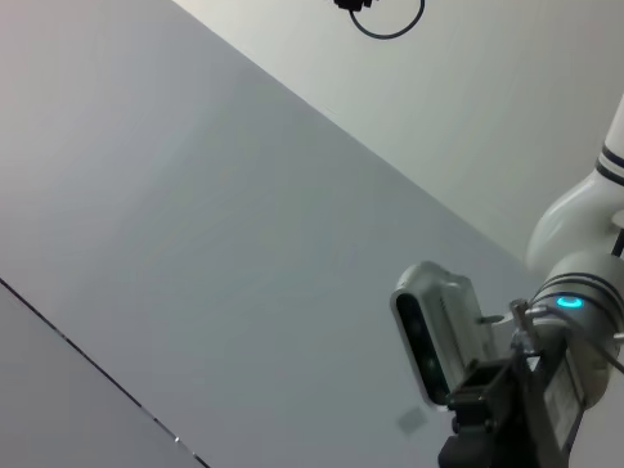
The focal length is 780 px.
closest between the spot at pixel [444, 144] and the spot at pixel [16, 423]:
the spot at pixel [16, 423]
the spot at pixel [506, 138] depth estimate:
256cm
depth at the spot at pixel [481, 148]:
258cm
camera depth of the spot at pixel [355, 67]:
273cm
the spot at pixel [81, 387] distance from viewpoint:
90cm
